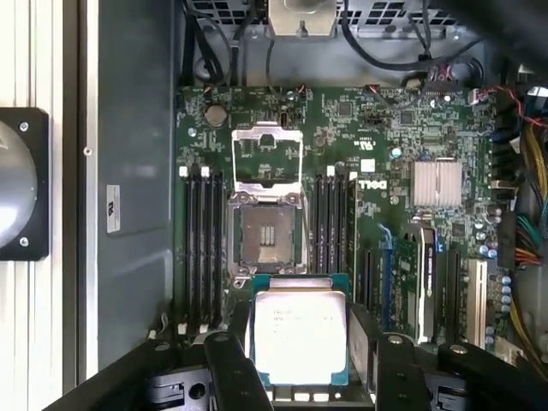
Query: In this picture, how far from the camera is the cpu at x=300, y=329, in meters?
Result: 0.149 m
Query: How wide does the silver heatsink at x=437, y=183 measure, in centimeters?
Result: 4.8 cm
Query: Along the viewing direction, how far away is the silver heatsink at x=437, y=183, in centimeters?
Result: 31.2 cm
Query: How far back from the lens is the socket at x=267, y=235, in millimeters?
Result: 322 mm
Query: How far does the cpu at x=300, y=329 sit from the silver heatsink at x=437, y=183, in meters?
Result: 0.227 m
